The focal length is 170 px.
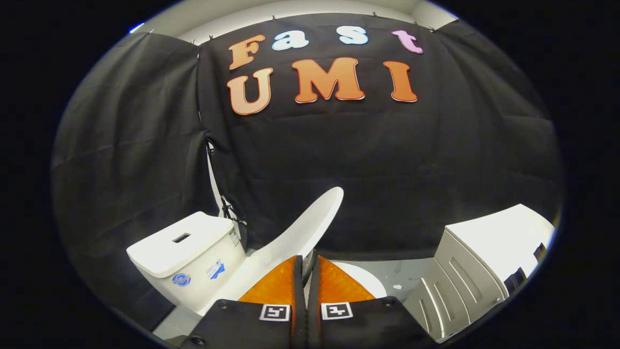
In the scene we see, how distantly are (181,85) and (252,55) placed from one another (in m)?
0.571

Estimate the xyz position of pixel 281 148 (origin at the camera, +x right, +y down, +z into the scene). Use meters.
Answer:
(-0.197, -0.207, 1.173)

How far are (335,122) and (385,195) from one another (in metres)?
0.661

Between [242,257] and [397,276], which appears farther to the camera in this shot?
[397,276]

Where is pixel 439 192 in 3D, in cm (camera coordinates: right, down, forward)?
(97.4, 13.8, 102.7)

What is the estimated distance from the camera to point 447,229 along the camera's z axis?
1.396ft

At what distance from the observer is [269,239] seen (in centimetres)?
155.1

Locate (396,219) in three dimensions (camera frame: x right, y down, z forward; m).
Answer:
(0.666, 0.388, 1.172)

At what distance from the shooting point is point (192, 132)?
1.032m

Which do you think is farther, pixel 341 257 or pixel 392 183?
pixel 341 257

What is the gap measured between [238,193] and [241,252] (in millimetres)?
939

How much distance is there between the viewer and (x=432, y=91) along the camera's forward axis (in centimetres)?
82.1

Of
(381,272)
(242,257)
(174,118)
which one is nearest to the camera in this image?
(242,257)

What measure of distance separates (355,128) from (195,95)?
119.9cm

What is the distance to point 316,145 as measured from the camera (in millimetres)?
1115

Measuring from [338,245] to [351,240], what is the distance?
0.124 m

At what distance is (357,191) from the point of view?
45.85 inches

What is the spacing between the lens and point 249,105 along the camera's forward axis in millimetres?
1078

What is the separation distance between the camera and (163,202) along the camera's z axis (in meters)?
0.785

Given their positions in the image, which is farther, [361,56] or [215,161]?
[215,161]

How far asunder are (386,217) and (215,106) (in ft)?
5.343

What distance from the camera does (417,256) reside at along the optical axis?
1237mm

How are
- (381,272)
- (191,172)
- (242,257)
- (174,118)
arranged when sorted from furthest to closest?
(381,272) → (191,172) → (174,118) → (242,257)
